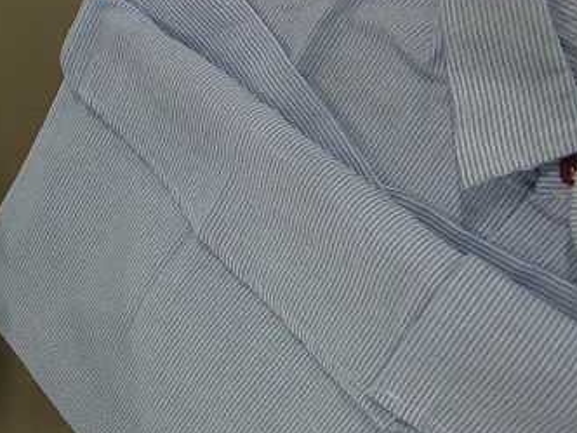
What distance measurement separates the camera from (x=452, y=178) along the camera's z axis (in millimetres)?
380

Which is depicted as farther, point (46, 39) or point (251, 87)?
point (46, 39)

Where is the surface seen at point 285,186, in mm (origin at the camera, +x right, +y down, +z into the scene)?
(-2, -15, 415)

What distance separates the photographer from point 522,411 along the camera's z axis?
361 millimetres

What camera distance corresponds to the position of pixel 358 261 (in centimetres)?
39.5

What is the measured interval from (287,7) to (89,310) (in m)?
0.216

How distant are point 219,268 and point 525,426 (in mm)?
174

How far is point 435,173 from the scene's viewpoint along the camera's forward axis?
384 millimetres

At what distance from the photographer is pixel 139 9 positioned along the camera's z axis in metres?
0.469

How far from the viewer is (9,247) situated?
52.2 cm

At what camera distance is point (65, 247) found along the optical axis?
0.497 meters

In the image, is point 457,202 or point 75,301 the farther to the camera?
point 75,301

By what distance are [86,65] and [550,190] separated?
0.905ft

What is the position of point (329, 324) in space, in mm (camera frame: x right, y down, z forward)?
(20, 54, 404)

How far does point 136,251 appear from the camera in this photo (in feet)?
1.540

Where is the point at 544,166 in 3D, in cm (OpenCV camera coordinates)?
(11.0, -2.2, 36.1)

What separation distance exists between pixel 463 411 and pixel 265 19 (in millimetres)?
219

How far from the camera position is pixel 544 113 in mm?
356

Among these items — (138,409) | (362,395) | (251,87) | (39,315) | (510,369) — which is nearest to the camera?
(510,369)

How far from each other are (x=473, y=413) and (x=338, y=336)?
0.238ft

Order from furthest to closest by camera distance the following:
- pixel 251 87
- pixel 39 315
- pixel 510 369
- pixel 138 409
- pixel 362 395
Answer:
1. pixel 39 315
2. pixel 138 409
3. pixel 251 87
4. pixel 362 395
5. pixel 510 369

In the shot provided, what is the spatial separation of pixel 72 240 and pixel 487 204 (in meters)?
0.256
